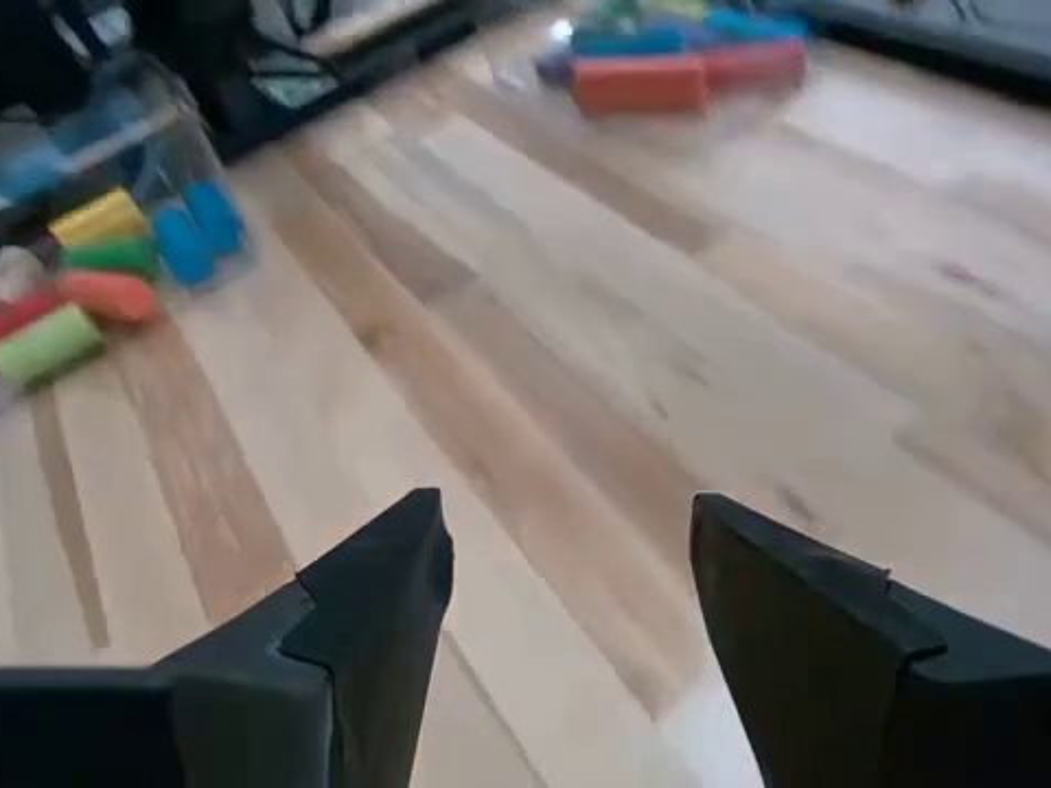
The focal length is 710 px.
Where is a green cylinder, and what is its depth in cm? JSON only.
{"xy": [125, 255], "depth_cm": 49.4}
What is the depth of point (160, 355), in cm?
45.8
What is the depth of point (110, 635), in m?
0.330
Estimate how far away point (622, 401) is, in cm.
34.8
